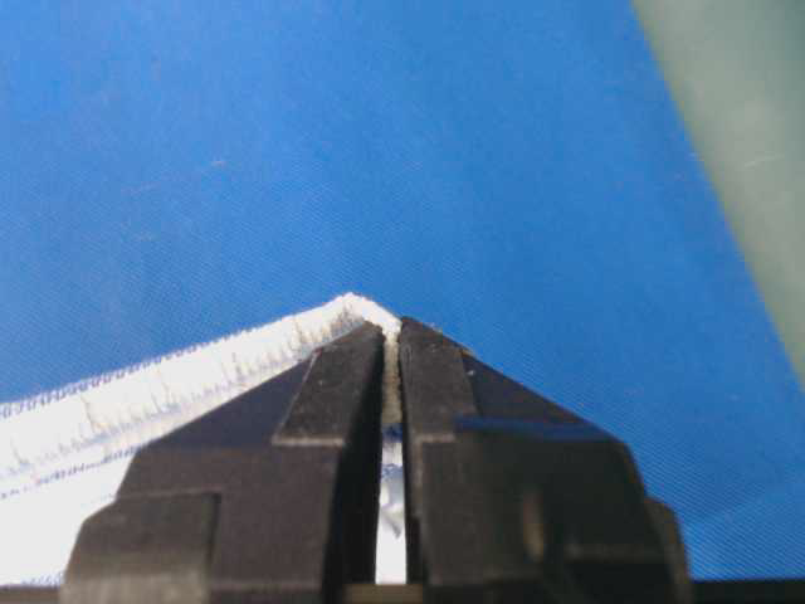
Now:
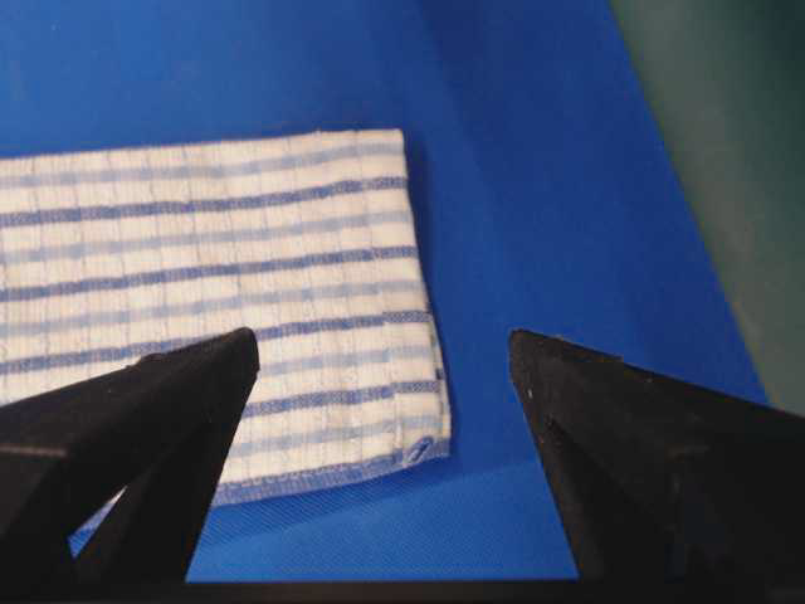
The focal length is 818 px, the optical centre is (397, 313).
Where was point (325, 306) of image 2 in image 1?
hidden
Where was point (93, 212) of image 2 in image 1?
out of view
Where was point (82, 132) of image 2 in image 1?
out of view
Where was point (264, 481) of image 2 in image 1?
out of view
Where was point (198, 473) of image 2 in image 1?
on the gripper
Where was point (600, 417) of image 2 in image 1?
on the gripper
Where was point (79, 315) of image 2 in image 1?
out of view
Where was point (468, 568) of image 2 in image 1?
out of view
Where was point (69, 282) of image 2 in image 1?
out of view
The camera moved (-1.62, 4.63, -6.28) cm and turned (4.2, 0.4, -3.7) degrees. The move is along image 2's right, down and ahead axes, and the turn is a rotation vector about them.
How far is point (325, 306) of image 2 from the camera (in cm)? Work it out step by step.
In image 1: hidden, so can't triangulate
Estimated depth ≈ 30.9 cm
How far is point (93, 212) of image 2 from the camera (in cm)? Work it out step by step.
In image 1: out of view, so can't triangulate
Estimated depth ≈ 30.8 cm
